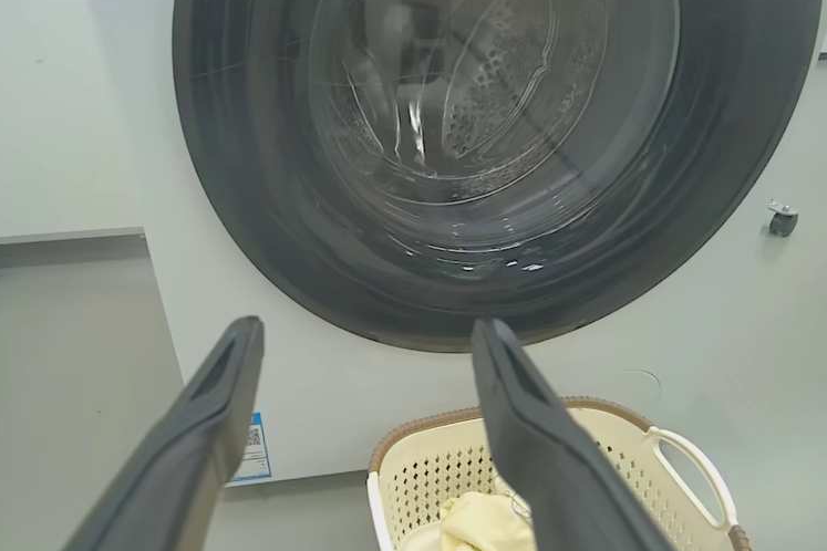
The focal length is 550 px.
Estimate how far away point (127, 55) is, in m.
0.376
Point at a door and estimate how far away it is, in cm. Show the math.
Pixel: (233, 145)
Edges: (178, 111), (793, 111)
Apparent span = 793 − 178 = 615 px
Real span ≈ 46.5 cm
Depth = focal length × real span ÷ apparent span = 550 × 46.5 ÷ 615 = 41.6 cm
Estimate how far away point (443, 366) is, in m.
0.555
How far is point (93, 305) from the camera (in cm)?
99.2
